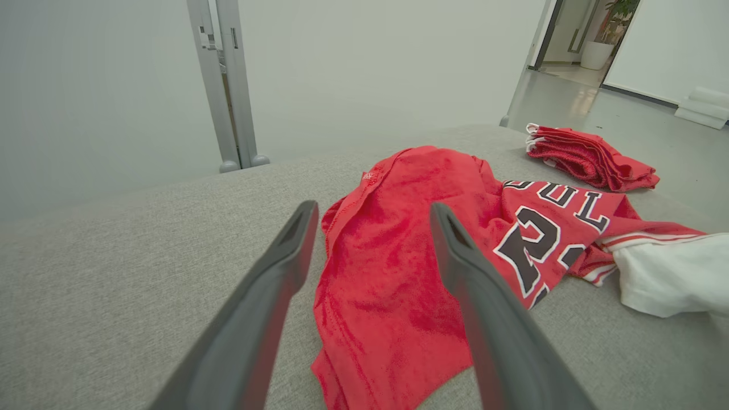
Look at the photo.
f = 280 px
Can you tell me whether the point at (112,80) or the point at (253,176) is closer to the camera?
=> The point at (253,176).
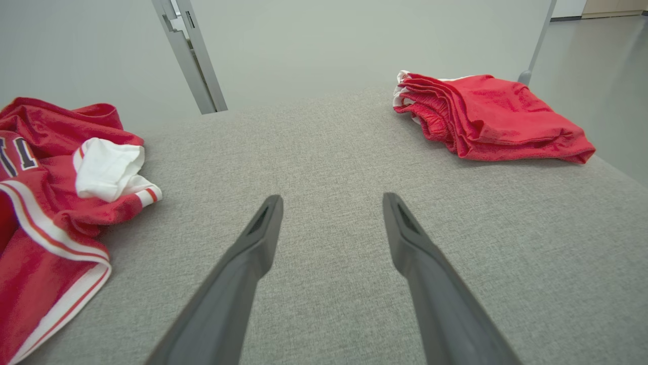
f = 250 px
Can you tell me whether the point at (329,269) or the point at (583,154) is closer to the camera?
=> The point at (329,269).
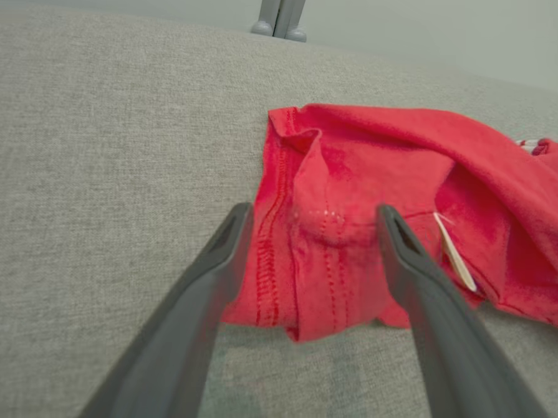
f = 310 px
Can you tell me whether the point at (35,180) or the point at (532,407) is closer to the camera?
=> The point at (532,407).
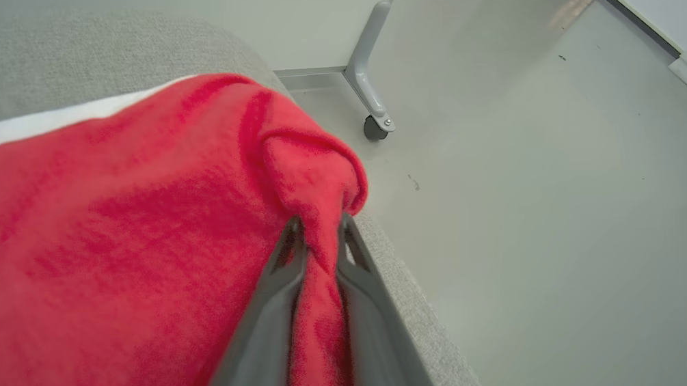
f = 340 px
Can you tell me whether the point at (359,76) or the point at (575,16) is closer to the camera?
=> The point at (359,76).
